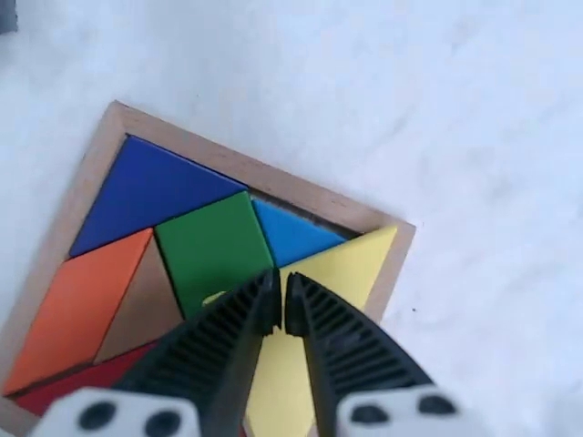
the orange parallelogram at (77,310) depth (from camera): 15.3 centimetres
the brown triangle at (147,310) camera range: 15.3 centimetres
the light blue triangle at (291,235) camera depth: 15.6 centimetres
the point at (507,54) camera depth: 18.0 centimetres
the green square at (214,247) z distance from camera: 15.5 centimetres
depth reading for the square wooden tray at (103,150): 16.4 centimetres
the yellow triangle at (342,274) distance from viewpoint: 15.6 centimetres
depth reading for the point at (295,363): 15.2 centimetres
